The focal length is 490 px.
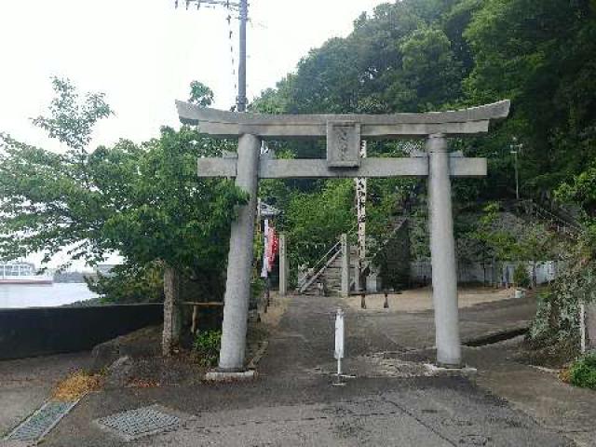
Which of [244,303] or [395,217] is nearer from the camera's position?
[244,303]

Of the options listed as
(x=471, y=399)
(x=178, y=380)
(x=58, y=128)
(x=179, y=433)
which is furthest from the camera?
(x=58, y=128)

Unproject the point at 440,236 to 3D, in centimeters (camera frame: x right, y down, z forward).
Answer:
(278, 25, 959)

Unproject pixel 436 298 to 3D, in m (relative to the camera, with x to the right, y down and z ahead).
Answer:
(2.71, 1.47, 9.57)

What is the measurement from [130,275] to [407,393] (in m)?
8.17

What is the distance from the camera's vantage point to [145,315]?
1380cm

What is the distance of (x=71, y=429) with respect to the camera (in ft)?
21.2

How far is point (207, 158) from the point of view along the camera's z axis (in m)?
9.28

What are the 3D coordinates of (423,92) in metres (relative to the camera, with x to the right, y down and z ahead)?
(9.42, -9.84, 36.78)

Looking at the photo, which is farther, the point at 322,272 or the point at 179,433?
the point at 322,272

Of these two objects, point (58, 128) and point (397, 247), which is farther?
point (397, 247)

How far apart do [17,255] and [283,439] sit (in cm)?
778

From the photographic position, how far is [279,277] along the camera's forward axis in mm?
27734

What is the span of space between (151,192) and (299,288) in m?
19.1

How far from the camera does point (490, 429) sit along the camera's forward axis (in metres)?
5.99

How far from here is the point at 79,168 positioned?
411 inches

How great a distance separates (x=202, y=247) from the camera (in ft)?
30.1

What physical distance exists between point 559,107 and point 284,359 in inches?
557

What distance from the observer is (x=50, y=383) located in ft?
31.6

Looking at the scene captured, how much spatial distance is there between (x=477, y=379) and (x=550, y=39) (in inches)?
546

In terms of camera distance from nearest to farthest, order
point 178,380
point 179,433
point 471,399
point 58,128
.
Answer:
1. point 179,433
2. point 471,399
3. point 178,380
4. point 58,128

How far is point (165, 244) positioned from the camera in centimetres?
882

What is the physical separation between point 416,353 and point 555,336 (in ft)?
9.74
